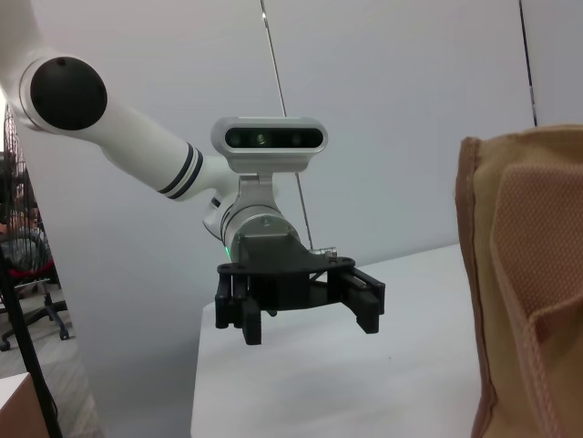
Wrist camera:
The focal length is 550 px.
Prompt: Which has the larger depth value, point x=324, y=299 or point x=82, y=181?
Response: Point x=82, y=181

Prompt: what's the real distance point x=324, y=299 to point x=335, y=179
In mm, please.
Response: About 511 millimeters

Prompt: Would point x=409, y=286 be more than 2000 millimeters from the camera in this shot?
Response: No

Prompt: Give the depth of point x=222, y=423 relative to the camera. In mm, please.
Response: About 482 millimeters

